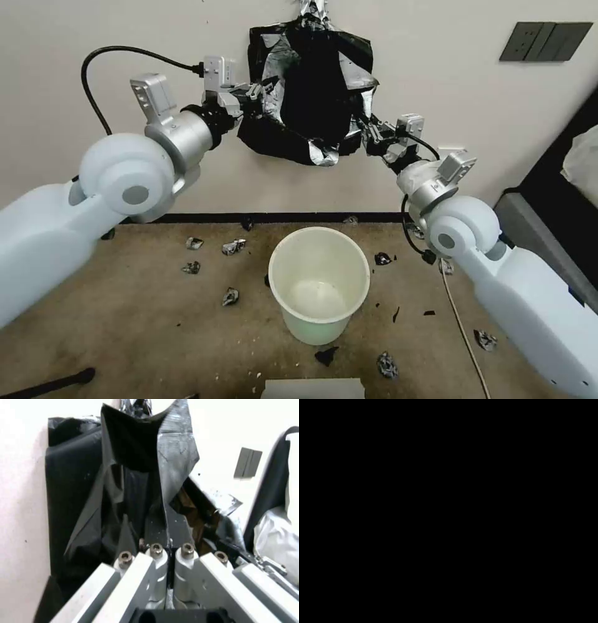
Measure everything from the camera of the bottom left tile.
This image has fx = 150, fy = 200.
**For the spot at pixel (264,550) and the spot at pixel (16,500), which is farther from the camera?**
the spot at pixel (264,550)

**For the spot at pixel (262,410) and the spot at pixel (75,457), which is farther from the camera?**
the spot at pixel (262,410)

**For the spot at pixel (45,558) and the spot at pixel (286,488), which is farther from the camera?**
the spot at pixel (286,488)

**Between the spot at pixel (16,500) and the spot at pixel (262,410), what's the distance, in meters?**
0.716 meters

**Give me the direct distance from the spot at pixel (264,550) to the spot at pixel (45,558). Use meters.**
0.970 meters

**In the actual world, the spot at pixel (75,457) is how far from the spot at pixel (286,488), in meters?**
0.929 meters

